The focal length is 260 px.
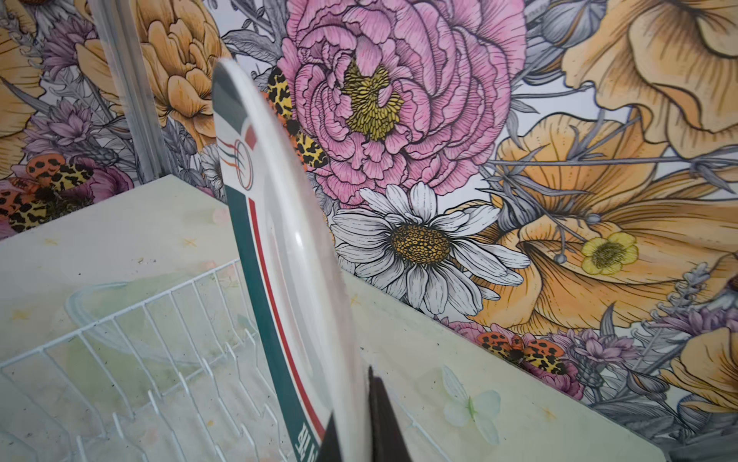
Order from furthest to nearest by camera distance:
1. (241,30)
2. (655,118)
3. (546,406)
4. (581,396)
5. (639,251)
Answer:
1. (581,396)
2. (546,406)
3. (241,30)
4. (639,251)
5. (655,118)

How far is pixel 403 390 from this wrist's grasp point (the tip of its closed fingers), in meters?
0.354

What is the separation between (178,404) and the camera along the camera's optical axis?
1.057ft

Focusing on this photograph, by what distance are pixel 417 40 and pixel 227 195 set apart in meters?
0.302

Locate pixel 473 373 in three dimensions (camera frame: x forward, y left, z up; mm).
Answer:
(453, -197, -210)

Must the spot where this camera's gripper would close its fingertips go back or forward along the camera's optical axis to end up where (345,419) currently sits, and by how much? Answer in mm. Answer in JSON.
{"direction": "back", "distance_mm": 24}

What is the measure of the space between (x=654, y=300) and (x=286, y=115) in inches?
23.63

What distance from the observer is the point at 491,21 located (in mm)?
282

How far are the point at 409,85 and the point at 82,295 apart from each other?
551 millimetres

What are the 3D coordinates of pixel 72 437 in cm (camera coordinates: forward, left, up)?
(28.0, 31.6, -19.5)

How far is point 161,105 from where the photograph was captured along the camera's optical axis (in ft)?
1.792

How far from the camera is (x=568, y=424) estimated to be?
1.411ft

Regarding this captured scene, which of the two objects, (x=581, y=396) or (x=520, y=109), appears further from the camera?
(x=581, y=396)

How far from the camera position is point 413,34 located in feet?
1.033

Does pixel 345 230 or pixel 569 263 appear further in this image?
pixel 345 230

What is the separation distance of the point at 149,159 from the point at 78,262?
0.949 ft

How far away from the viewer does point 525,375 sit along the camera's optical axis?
18.73 inches

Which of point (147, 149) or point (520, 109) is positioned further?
point (147, 149)

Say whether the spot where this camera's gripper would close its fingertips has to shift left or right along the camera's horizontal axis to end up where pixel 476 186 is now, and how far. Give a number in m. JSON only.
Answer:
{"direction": "right", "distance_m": 0.166}

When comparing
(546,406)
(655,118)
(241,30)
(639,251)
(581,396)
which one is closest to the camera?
(655,118)

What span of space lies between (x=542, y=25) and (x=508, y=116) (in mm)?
82

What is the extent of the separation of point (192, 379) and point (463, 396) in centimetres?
40.4

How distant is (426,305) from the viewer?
525 mm

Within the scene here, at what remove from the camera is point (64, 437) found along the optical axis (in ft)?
0.915

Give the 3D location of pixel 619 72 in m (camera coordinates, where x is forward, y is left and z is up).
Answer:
(0.262, -0.260, 0.163)

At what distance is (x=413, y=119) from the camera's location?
0.361 m

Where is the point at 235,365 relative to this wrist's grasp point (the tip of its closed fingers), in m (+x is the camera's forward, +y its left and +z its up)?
(0.270, 0.177, -0.108)
